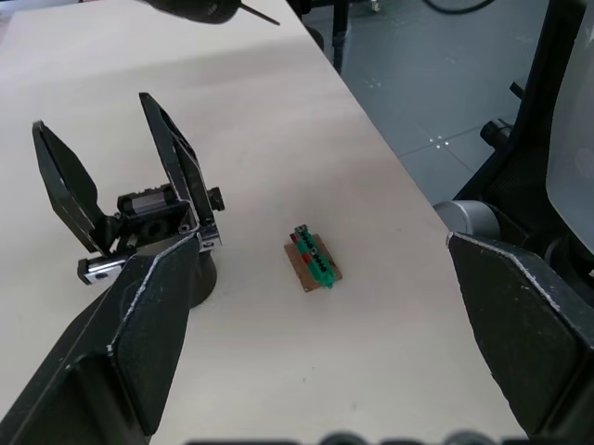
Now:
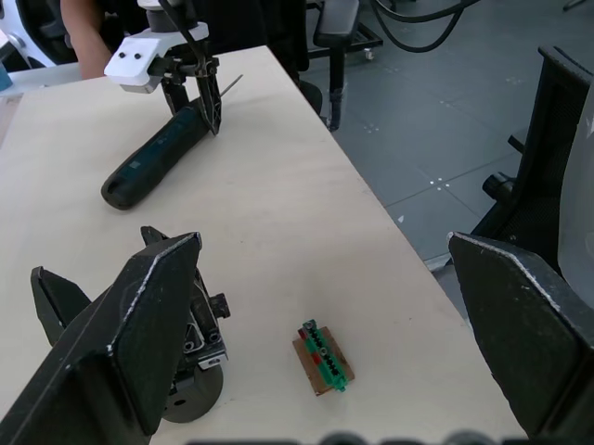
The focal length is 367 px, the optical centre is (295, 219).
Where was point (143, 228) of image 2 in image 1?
[141, 94]
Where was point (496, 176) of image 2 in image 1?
[494, 122]
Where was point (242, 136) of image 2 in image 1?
[241, 62]
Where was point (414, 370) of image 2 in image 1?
[399, 273]
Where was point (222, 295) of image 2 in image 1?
[217, 188]
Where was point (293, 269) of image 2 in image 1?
[288, 183]
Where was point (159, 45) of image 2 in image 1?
out of view
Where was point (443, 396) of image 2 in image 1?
[424, 295]
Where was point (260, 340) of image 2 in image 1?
[253, 244]
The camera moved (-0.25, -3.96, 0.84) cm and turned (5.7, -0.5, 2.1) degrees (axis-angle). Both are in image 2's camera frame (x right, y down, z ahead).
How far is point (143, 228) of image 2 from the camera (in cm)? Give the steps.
In image 1: (141, 94)
Lens distortion: small
With the camera's turn undone = (141, 94) rotated by (-5.7, 0.5, -2.1) degrees = (145, 139)
Disparity in y = 139 − 228 = -89 px
Pixels from centre = 139 − 219 = -80 px
Depth = (focal length × move down − pixels from centre × move ahead) ÷ disparity = (367 × (-3.96) − (-80) × 0.84) ÷ (-89) = (-1453.32 − (-67.2)) ÷ (-89) = -1386.12 ÷ (-89) = 15.6 cm
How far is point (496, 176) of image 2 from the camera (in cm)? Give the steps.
In image 1: (494, 122)
Lens distortion: small
With the camera's turn undone = (494, 122) rotated by (-5.7, 0.5, -2.1) degrees = (491, 153)
Disparity in y = 153 − 176 = -23 px
Pixels from centre = 153 − 219 = -66 px
Depth = (focal length × move down − pixels from centre × move ahead) ÷ disparity = (367 × (-3.96) − (-66) × 0.84) ÷ (-23) = (-1453.32 − (-55.44)) ÷ (-23) = -1397.88 ÷ (-23) = 60.8 cm
